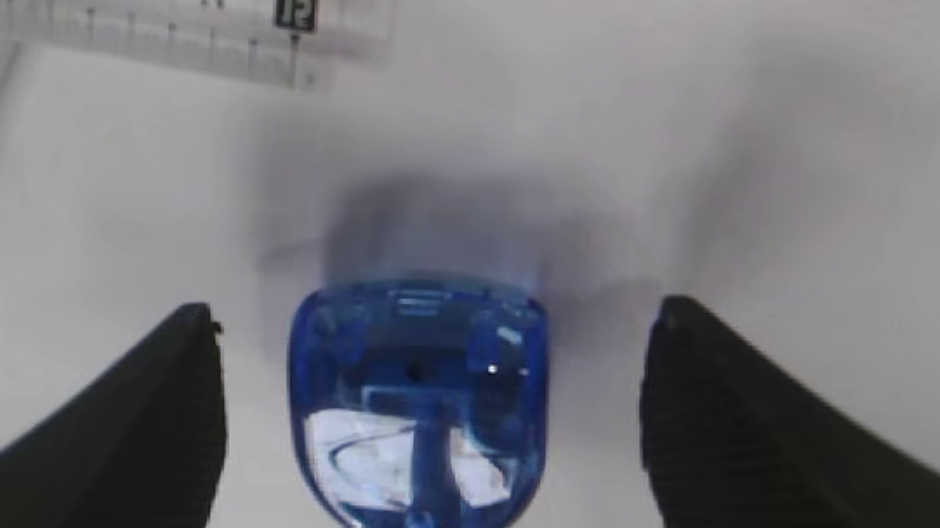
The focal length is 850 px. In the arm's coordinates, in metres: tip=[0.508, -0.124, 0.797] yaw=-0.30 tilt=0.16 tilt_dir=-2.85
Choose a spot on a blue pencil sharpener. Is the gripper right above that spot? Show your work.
Blue pencil sharpener: at (417, 409)
Spot straight below the gripper: (428, 325)
Gap right in the image ≈ -0.001 m
Gap up in the image ≈ -0.008 m
Image right, in the arm's axes = (cos(yaw), sin(yaw)) = (cos(-0.30), sin(-0.30)) = (0.955, -0.296)
Image up, in the arm's axes = (-sin(yaw), cos(yaw)) = (0.296, 0.955)
Move = gap right × image right + gap up × image up = -0.001 × (0.955, -0.296) + (-0.008) × (0.296, 0.955) = (-0.003, -0.007) m
Target = tip + move = (0.508, -0.124) + (-0.003, -0.007) = (0.505, -0.131) m
Length of the move = √((-0.003)² + (-0.007)²) = 0.008 m
Lined up (within 0.02 m)? 0.008 < 0.02, so yes
